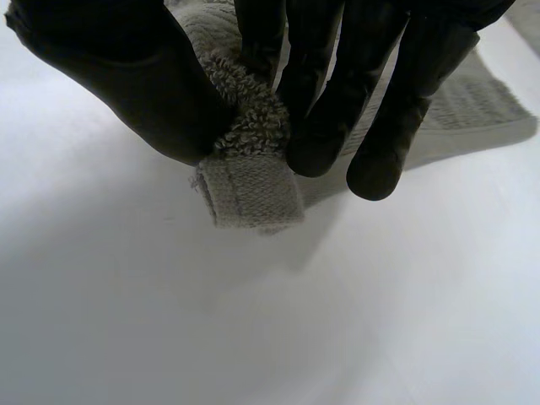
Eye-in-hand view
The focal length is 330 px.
Operator: Which is further off, pixel x=480, y=159 or pixel x=277, y=276?
Robot: pixel x=480, y=159
Operator: From this vantage point, how far off is pixel x=417, y=375? Round it.
Robot: 0.15 m
Operator: Which one's nearer, pixel x=453, y=204 or pixel x=247, y=298?
Robot: pixel x=247, y=298
Operator: Could you check if pixel x=13, y=370 is closer to the camera than 0.053 m?
Robot: no
Operator: Compute the depth of pixel x=207, y=291 in camera coordinates. Round it.
Robot: 0.13 m
